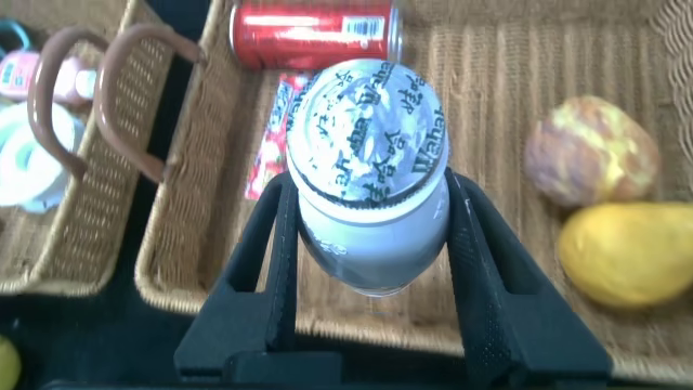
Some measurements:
### What's the camera-distance offset of the spot at (260,95) beyond the white milk bottle at (368,173)?
Around 27.6 centimeters deeper.

### I need the actual distance from the white milk bottle at (368,173) to the spot at (580,172), not the on-screen one.
It comes to 20.6 centimeters.

### Judge whether the spot at (659,22) lies more than 20 centimeters away from the camera. Return a boolean.
True

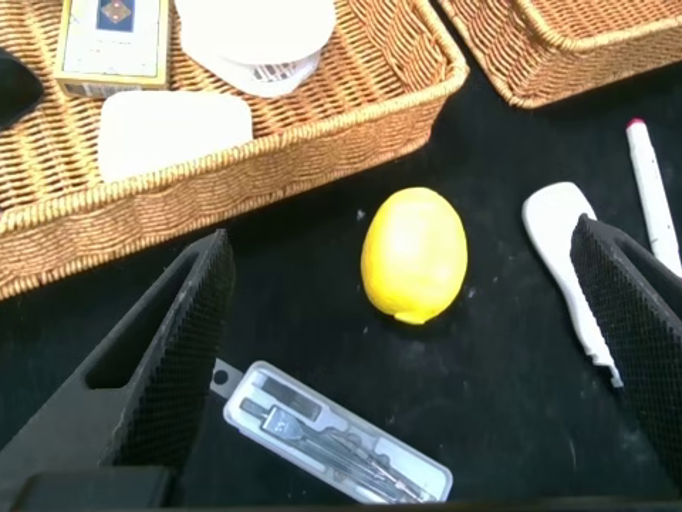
### I need the actual distance from the lemon at (414,256) to the spot at (74,285), not the on-screen one.
It comes to 18.9 centimeters.

### Judge whether the spot at (169,222) lies more than 20 centimeters away from the camera. Return a boolean.
True

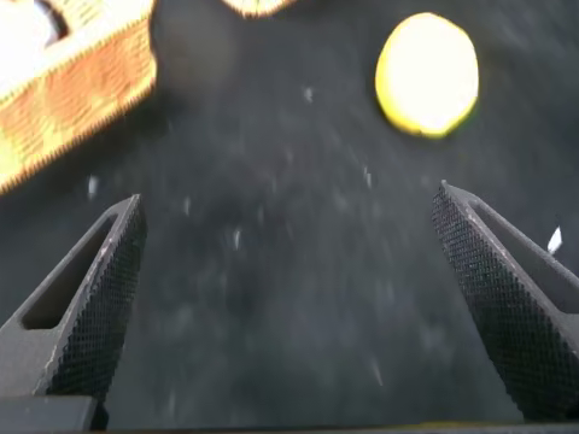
### I need the actual distance from the spot at (118,391) to the lemon at (427,74), not the on-screen one.
It comes to 26.6 centimeters.

### Judge whether the spot at (290,75) lies more than 40 centimeters away from the camera. Return a boolean.
False

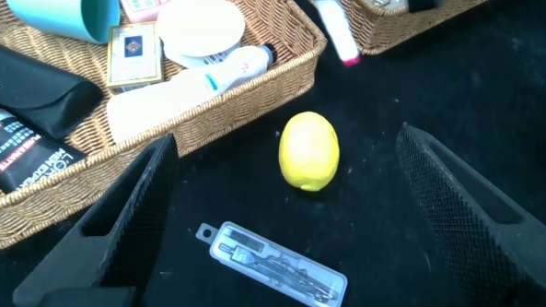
### I need the actual distance from the lemon at (309,150) to the case at (273,265), not the on-screen one.
It comes to 11.1 centimeters.

### Judge whether the case at (273,265) lies more than 60 centimeters away from the camera. Return a boolean.
False

